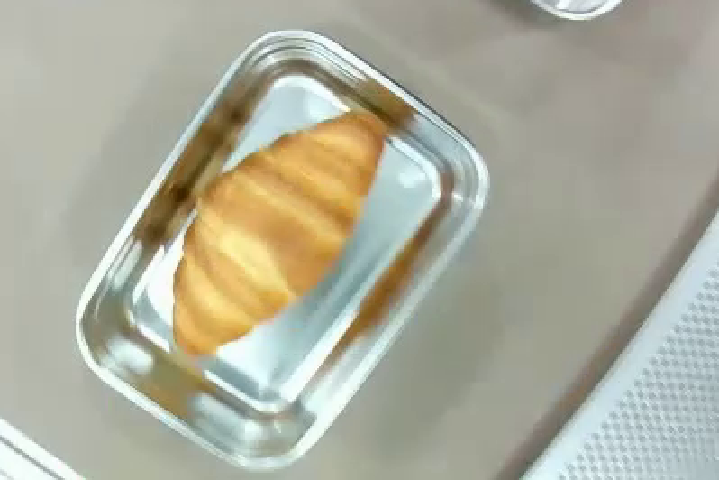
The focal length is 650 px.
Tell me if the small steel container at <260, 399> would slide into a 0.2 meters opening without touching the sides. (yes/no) Yes
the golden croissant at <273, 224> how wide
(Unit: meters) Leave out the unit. 0.065
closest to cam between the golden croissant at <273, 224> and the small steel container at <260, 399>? golden croissant
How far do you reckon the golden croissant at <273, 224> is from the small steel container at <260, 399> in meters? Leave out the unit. 0.105
